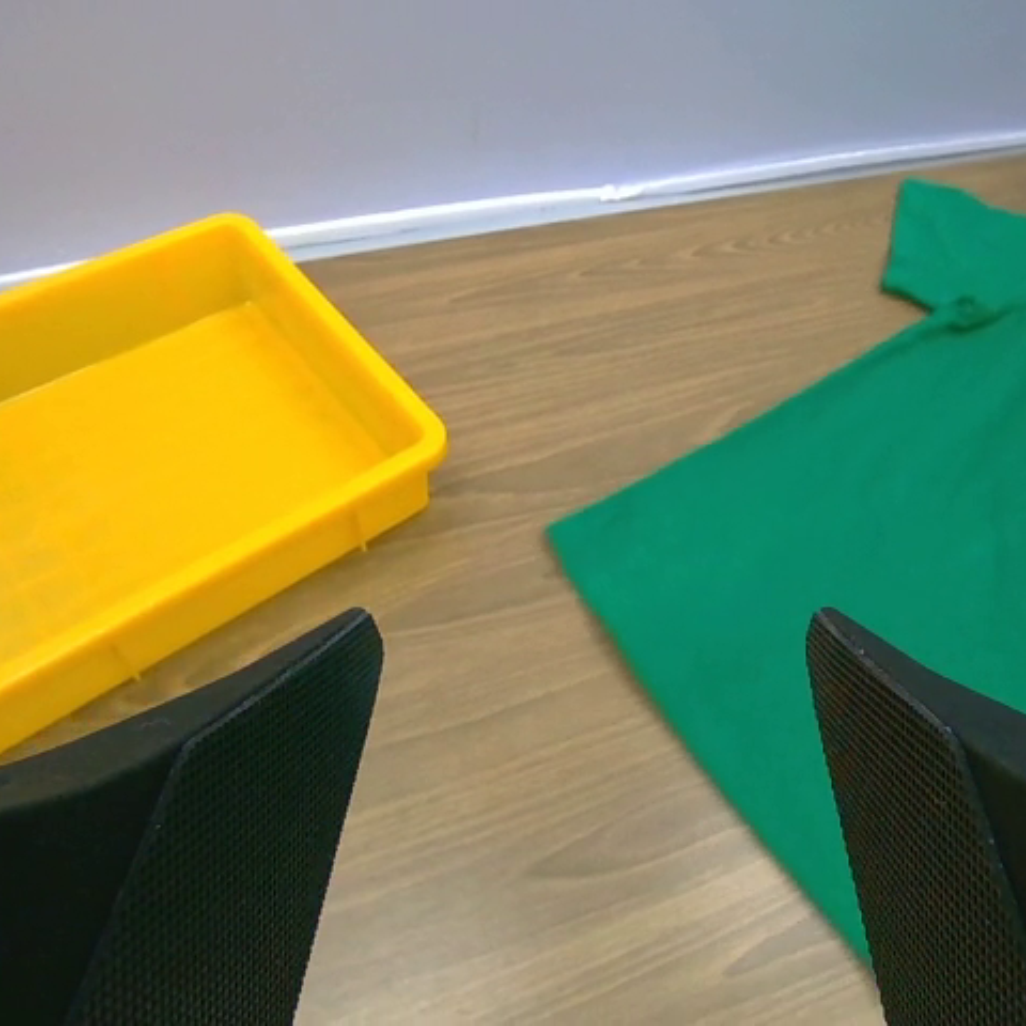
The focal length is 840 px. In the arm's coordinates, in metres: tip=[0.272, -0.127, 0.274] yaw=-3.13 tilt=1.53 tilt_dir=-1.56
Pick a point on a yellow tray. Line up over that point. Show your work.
Yellow tray: at (169, 432)
Where the gripper would land: (561, 928)
Offset right in the image ≈ -0.244 m
Offset up in the image ≈ 0.268 m
Image right, in the arm's axes = (cos(yaw), sin(yaw)) = (cos(-3.13), sin(-3.13)) = (-1.000, -0.012)
Image up, in the arm's axes = (-sin(yaw), cos(yaw)) = (0.012, -1.000)
Move = offset right * image right + offset up * image up = -0.244 * (-1.000, -0.012) + 0.268 * (0.012, -1.000) = (0.247, -0.265) m
Goal = tip + move = (0.272, -0.127) + (0.247, -0.265) = (0.519, -0.392) m
Distance to move = sqrt(0.247^2 + (-0.265)^2) = 0.362 m
Lined up already (within 0.02 m)? 0.362 >= 0.02, so no
